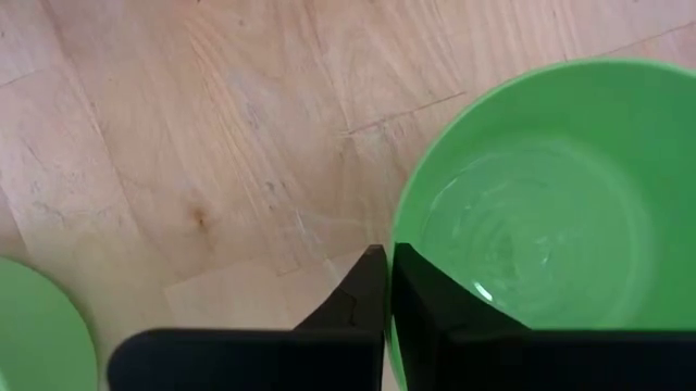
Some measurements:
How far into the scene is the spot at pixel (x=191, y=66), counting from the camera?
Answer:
roughly 0.130 metres
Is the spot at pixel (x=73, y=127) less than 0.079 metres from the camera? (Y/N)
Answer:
N
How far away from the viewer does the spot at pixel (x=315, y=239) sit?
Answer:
roughly 0.133 metres
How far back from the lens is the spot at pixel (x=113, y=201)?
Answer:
roughly 0.135 metres
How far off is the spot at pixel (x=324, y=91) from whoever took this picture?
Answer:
roughly 0.129 metres
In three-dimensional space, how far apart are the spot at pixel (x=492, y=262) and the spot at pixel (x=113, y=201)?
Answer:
roughly 0.145 metres
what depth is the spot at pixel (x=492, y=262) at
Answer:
roughly 0.126 metres
